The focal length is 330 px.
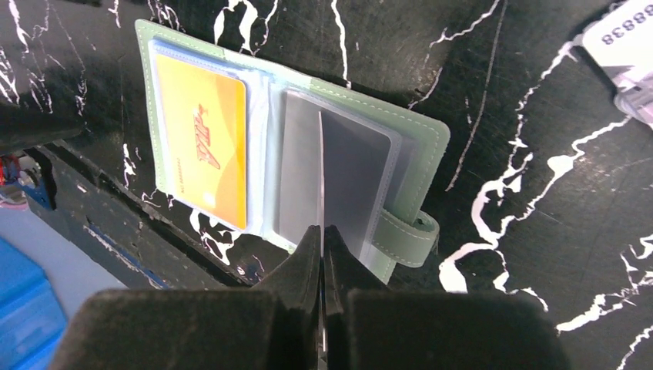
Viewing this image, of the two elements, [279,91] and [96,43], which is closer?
[279,91]

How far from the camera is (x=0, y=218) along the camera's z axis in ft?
1.487

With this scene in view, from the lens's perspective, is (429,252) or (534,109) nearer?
(534,109)

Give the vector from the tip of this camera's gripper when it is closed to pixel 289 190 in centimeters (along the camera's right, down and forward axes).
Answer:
(-1.7, -1.8, 1.7)

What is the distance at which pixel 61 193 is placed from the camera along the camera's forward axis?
1.063 ft

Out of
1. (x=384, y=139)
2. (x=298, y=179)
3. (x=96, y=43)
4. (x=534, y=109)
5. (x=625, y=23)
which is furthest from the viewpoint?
(x=96, y=43)

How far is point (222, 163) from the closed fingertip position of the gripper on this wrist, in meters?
0.067

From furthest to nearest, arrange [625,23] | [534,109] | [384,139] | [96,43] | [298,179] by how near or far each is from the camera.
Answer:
[96,43]
[298,179]
[384,139]
[534,109]
[625,23]

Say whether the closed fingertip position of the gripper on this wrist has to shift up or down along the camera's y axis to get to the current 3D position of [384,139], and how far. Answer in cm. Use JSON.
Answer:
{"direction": "up", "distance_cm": 3.8}

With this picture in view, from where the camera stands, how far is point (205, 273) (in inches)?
10.59

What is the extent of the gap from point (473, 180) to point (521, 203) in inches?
0.74

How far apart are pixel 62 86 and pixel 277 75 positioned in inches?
7.23

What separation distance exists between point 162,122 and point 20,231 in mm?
418

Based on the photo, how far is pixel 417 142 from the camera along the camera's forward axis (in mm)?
126

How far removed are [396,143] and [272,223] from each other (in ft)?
0.288

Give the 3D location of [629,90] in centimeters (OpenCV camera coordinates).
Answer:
(8.0, -2.6, 8.8)

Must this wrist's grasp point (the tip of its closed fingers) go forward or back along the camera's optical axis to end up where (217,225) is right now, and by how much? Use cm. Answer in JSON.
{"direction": "forward", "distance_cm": 7.2}

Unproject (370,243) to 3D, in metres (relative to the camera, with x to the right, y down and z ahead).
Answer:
(0.020, 0.025, 0.150)

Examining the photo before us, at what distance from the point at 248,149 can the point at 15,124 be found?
0.390ft

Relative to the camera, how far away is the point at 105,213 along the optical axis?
30.1cm

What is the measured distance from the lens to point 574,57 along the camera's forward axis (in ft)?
0.318

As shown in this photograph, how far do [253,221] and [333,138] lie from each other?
77 millimetres

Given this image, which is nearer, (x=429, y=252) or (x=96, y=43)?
(x=429, y=252)

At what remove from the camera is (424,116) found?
12.4cm

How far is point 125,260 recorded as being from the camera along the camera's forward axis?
316mm

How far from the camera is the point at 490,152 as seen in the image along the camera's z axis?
121 mm

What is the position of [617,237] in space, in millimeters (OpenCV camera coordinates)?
(101, 17, 115)
